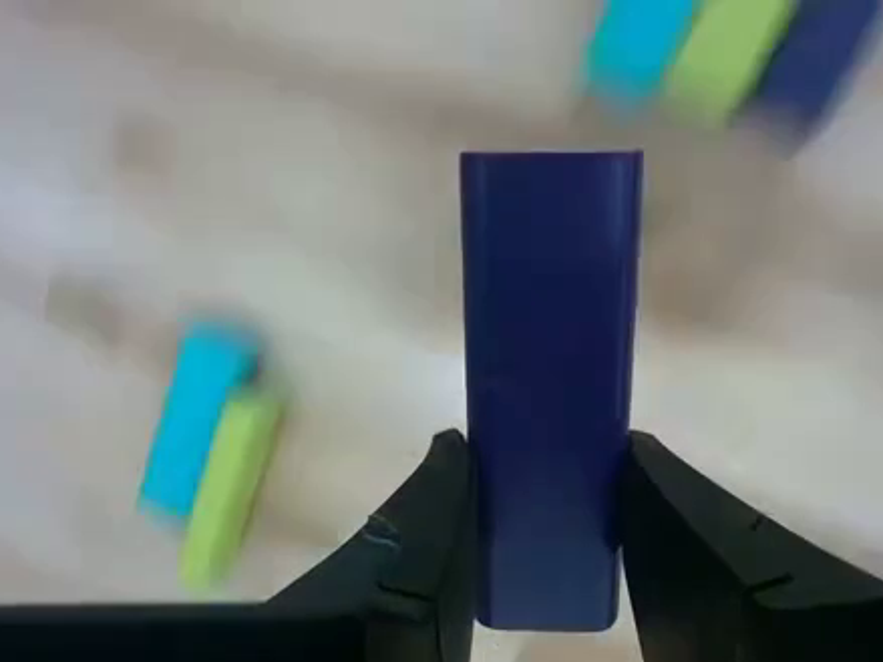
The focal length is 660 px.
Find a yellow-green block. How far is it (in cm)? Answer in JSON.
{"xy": [250, 413], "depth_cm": 22.3}
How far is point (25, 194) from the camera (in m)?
0.24
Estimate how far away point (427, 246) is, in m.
0.23
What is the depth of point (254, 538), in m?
0.26
